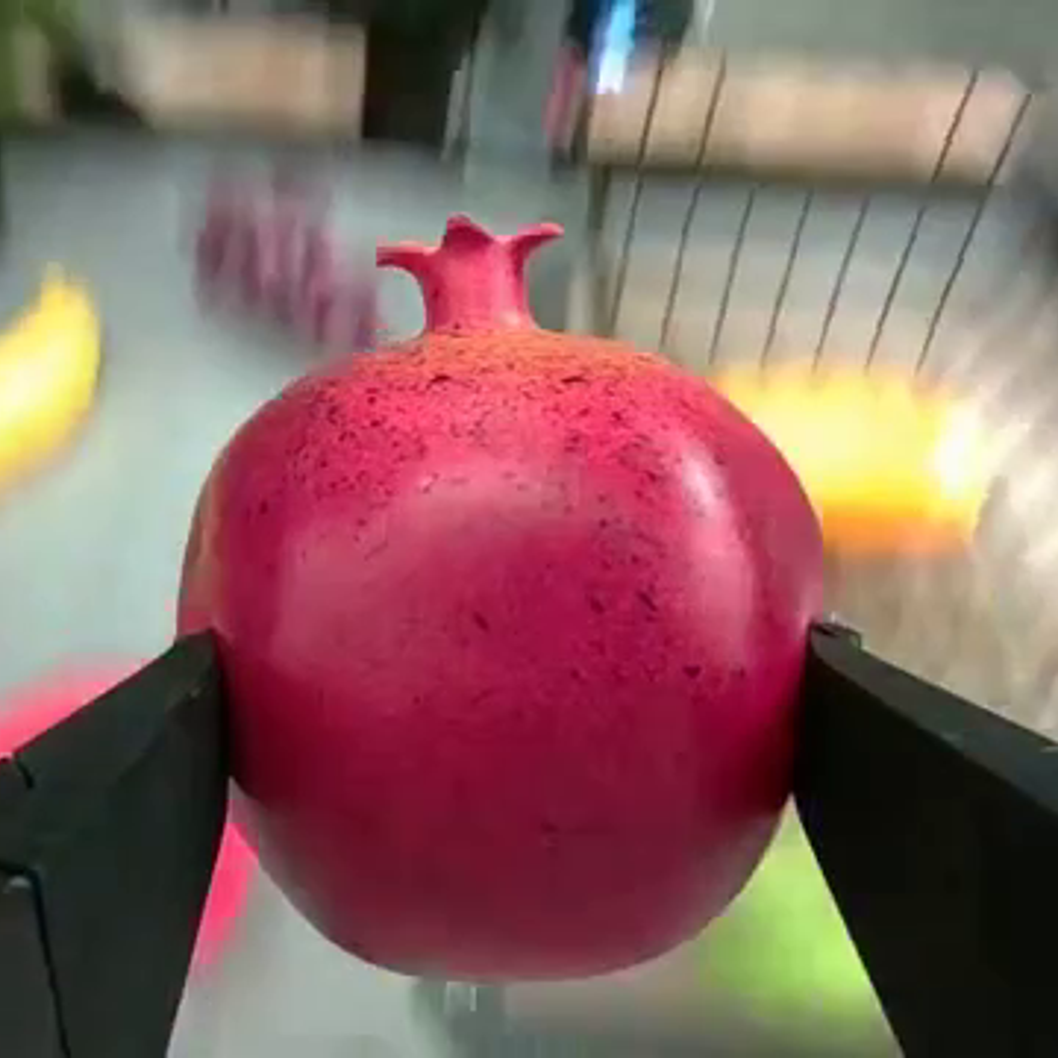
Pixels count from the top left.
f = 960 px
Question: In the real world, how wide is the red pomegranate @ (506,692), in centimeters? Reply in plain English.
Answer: I'd put it at 7.2 centimetres.

